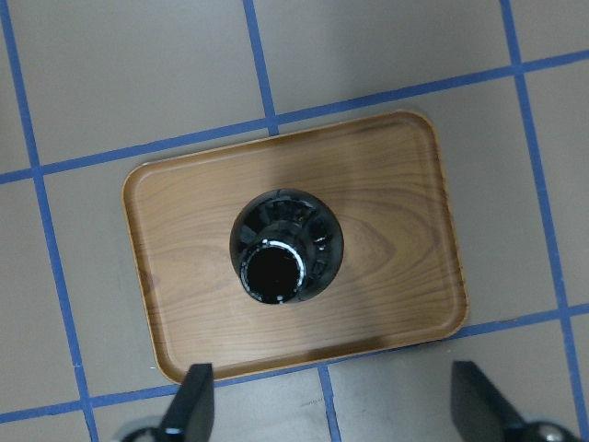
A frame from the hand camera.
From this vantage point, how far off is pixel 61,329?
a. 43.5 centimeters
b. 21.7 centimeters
a
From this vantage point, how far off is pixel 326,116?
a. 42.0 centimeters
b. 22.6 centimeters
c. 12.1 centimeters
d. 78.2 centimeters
a
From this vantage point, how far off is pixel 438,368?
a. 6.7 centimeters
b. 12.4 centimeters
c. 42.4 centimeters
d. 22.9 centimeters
c
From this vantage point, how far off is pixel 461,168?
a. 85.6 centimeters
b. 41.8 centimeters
b
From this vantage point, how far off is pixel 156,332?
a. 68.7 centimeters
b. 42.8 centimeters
b
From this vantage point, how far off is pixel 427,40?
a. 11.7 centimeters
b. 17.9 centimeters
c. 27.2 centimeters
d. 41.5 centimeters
d
